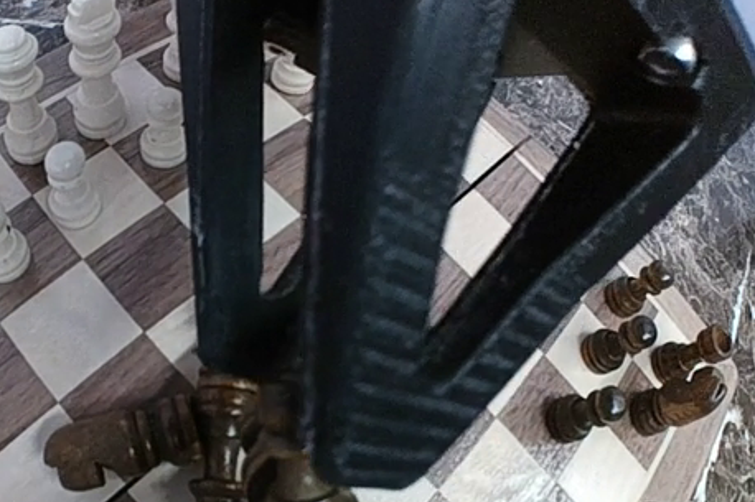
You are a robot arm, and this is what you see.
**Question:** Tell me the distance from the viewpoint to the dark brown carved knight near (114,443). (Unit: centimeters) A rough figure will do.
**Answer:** 12

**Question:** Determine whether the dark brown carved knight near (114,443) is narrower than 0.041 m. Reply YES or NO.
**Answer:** YES

